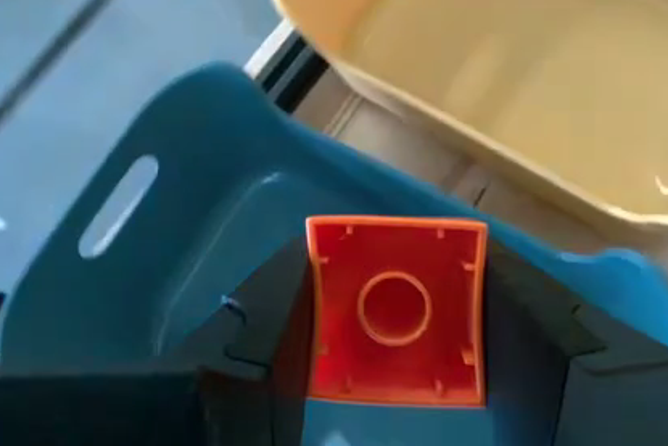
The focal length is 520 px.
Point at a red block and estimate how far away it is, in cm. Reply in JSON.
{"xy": [396, 264], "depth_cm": 9.2}
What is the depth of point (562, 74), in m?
0.25
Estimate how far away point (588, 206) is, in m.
0.19
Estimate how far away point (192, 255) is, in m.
0.26
